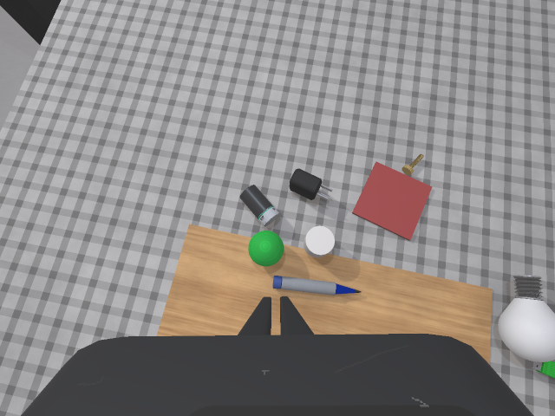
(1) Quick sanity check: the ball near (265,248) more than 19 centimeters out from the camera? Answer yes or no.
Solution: yes
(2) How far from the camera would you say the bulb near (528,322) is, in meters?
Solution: 0.31 meters
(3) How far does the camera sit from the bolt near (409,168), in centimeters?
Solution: 40 centimeters
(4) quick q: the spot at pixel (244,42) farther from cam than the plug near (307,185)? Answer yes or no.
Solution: yes
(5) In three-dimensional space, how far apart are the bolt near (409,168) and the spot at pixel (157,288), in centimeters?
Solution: 36 centimeters
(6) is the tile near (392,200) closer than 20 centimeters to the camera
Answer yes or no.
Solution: no
